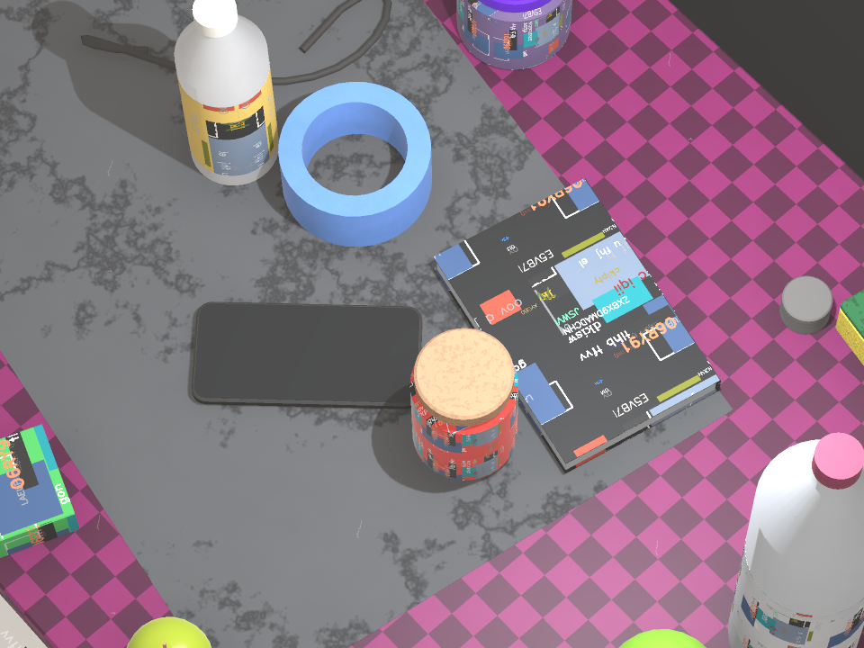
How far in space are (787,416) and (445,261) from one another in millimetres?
266

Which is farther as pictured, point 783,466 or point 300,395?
point 300,395

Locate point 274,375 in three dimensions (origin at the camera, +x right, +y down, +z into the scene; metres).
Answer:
(-0.111, 0.037, 2.232)

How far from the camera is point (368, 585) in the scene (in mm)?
2173

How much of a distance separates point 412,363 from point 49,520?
0.915 ft

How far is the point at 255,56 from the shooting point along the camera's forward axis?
218.1 cm

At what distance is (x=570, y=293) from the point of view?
2244 millimetres

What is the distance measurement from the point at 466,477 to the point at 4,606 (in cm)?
95.4

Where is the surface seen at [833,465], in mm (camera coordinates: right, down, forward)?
(238, 84, 1870)

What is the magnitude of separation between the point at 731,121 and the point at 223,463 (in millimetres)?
454

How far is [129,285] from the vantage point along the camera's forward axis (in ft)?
7.456

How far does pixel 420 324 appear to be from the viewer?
2.248m

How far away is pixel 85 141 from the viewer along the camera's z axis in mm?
2323

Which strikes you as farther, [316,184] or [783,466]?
[316,184]

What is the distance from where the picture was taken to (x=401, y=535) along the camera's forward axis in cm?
218.8

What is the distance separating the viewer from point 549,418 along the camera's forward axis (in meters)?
2.203

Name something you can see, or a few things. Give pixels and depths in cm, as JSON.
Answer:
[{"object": "book", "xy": [578, 324], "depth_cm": 223.4}, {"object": "bottle", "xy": [804, 551], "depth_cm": 192.0}]

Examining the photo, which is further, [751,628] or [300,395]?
[300,395]
